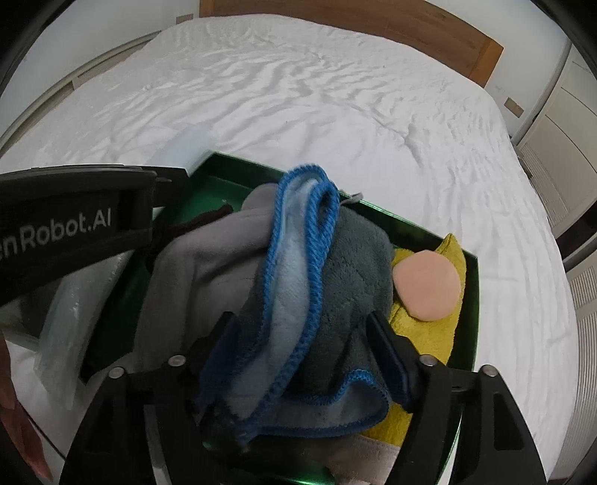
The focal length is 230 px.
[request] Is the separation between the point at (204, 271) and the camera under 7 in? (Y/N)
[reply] Y
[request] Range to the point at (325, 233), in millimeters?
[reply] ~109 mm
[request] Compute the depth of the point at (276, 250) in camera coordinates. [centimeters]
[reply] ~10.9 cm
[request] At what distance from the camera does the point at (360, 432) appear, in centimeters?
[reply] ~9.3 cm
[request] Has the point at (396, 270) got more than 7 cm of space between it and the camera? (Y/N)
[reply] Y
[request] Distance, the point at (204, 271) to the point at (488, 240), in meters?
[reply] ~0.294 m
